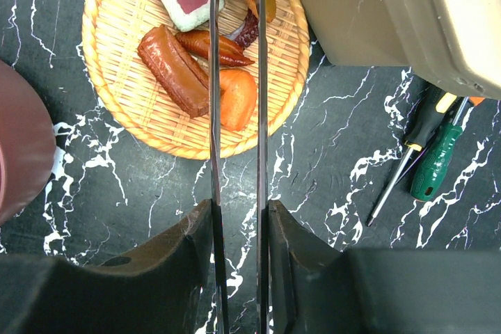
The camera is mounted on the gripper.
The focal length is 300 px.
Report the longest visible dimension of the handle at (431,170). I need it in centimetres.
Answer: about 8.5 cm
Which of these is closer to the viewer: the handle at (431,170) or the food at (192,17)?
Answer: the food
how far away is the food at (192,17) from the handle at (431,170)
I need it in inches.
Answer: about 10.8 in
